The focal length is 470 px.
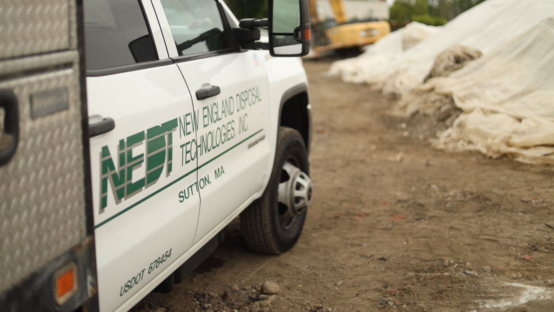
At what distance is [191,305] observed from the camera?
298cm

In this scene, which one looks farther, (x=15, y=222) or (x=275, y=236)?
(x=275, y=236)

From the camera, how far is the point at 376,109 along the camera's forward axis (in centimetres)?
992

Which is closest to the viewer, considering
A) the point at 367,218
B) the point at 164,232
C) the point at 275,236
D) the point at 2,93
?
the point at 2,93

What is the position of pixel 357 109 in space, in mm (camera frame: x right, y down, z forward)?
(1743, -1002, 10133)

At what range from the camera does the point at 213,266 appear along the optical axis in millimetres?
3635

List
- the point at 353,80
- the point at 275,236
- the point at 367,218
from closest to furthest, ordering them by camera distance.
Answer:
the point at 275,236 < the point at 367,218 < the point at 353,80

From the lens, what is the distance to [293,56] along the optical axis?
300 centimetres

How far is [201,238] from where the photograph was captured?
2471mm

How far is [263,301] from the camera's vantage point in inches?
119

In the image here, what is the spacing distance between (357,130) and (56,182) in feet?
24.9

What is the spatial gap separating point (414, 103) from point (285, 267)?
575cm

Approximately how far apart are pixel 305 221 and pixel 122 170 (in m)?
3.06

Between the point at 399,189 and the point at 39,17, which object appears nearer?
the point at 39,17

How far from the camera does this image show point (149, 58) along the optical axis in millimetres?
2182

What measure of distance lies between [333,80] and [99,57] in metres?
13.4

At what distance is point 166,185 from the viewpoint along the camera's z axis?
2051 millimetres

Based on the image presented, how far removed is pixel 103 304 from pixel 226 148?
1.15 m

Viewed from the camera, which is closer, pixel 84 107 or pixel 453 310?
pixel 84 107

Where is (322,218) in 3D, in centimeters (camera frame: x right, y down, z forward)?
(45, 62, 465)

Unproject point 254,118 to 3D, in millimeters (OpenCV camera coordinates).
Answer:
(-144, -241, 3020)

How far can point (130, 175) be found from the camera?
178 cm

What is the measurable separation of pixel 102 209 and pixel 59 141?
510mm
